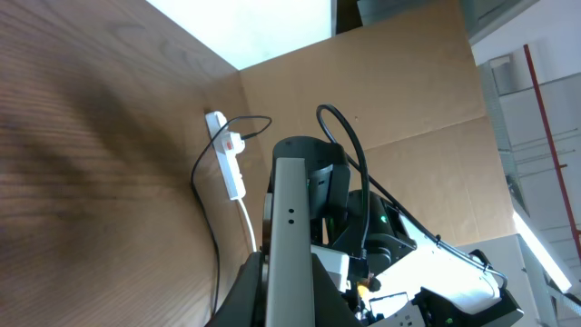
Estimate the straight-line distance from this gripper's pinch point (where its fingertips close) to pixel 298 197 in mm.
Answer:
23

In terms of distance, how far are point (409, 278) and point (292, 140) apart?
21.1 centimetres

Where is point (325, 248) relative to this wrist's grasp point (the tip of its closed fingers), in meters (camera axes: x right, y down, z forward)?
(0.021, 0.019, 0.087)

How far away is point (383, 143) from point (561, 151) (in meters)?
2.509

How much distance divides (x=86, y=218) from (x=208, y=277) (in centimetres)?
25.6

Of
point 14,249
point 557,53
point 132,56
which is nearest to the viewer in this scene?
point 14,249

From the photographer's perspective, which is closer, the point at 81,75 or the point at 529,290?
the point at 81,75

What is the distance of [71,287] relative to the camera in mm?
267

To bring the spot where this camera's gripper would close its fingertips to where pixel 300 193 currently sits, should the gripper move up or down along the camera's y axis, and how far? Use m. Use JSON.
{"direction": "up", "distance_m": 0.024}

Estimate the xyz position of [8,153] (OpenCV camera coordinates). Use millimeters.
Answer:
(-239, -9, 246)

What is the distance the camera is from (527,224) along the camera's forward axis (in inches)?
95.92

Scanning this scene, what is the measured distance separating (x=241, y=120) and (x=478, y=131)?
778 millimetres

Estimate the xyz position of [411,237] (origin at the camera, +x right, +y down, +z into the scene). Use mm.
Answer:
(133, 82, 328)

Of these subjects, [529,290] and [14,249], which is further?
[529,290]

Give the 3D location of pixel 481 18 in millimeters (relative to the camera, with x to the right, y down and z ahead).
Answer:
(1747, -1340, 2695)

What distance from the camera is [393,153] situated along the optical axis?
1.007 m

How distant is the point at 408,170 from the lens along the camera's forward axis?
1002 millimetres

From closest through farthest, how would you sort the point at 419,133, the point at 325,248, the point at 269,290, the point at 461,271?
the point at 269,290 → the point at 325,248 → the point at 461,271 → the point at 419,133

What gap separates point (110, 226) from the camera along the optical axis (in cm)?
33.0

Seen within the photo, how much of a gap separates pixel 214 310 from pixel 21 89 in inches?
16.02

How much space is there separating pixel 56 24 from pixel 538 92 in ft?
10.913

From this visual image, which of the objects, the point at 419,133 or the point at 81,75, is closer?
the point at 81,75

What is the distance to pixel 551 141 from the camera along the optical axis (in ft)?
8.324

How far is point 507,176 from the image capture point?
9.418 feet

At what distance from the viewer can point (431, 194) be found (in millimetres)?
994

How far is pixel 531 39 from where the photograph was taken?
2.226 m

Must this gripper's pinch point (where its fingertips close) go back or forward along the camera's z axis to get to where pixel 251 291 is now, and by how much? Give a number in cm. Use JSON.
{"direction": "back", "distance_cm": 2.7}
